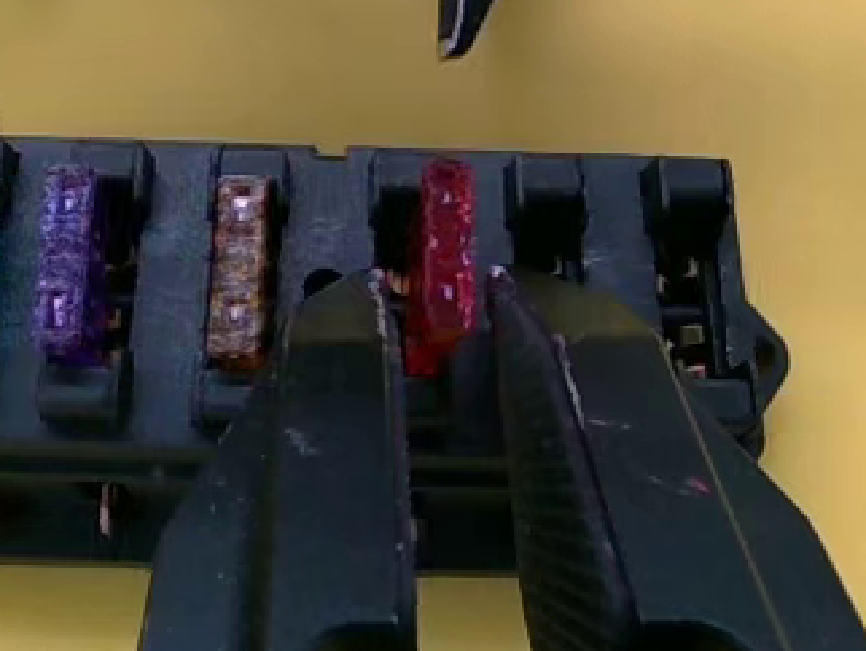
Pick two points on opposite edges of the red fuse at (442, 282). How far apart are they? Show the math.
True size ≈ 2.2 cm
Opposite edges: (442, 160), (442, 359)
Size in the image = 359 - 160 = 199 px
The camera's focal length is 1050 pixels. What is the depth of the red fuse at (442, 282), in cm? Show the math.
Depth = focal length · true size / size in the image = 1050 · 2.2 / 199 = 11.6 cm
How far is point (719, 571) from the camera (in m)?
0.06
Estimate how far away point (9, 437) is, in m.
0.11
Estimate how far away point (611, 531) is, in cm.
6.2
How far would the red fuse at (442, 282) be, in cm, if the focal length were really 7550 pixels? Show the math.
Depth = focal length · true size / size in the image = 7550 · 2.2 / 199 = 83.5 cm
